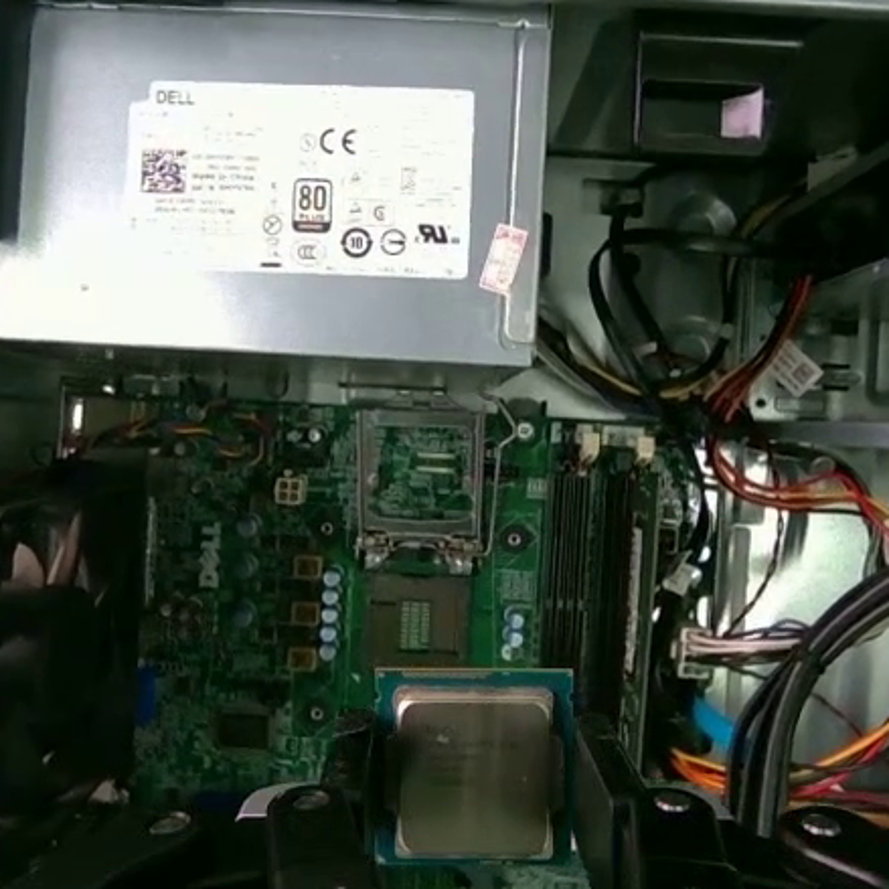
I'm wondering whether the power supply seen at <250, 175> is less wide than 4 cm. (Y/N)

N.

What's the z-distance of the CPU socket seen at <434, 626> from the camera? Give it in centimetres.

31.9 cm.

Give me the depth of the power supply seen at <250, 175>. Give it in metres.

0.180 m.

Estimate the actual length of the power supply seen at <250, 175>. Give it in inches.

4.6 in.

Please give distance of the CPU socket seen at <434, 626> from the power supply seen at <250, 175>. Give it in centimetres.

20.0 cm.

